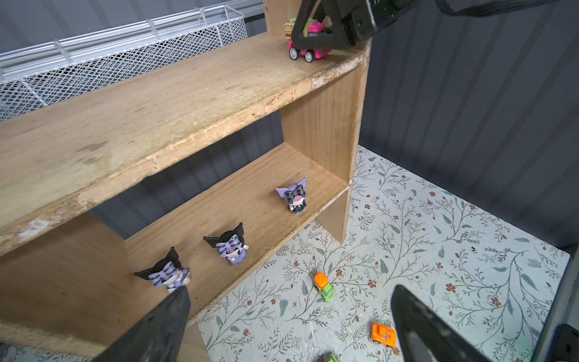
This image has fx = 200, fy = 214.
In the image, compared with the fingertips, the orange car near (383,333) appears lower.
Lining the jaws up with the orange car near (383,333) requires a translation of 177 mm right and 321 mm down.
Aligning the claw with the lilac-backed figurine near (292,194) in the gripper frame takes 8 mm right and 72 mm down.
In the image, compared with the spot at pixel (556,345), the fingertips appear higher.
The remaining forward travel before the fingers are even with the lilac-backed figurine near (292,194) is 215 mm.
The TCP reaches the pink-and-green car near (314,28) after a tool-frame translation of 30 mm right, 127 mm up and 201 mm forward.
